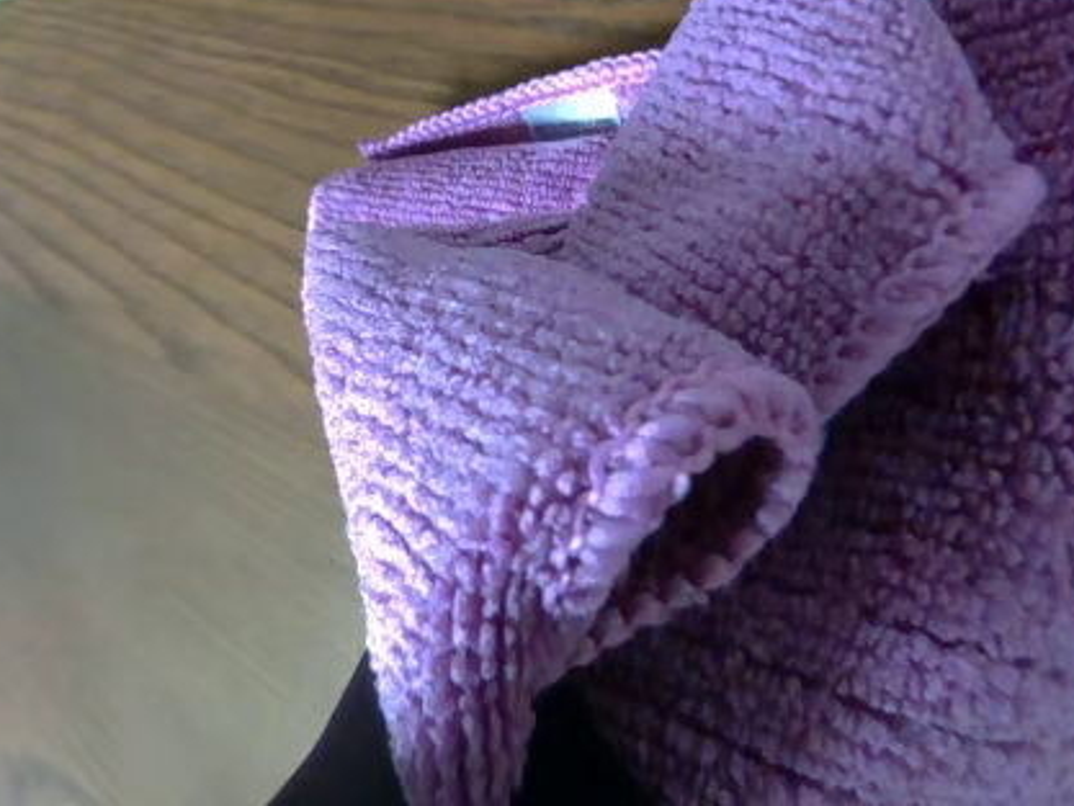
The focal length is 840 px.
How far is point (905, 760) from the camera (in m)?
0.081
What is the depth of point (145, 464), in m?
0.274
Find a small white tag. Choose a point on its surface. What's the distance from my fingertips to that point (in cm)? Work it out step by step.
Where the fingertips would meet: pixel (443, 645), depth ≈ 9.5 cm
Small white tag: pixel (575, 114), depth ≈ 15.2 cm
Forward = object depth − fingertip depth = 15.2 − 9.5 = 5.7 cm
Right of the fingertips ≈ 2.4 cm
Down from the fingertips ≈ -7.6 cm
Straight-line distance = √(forward² + right² + down²) = √(5.7² + 2.4² + (-7.6)²) = 9.8 cm
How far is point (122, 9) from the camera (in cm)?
26.3
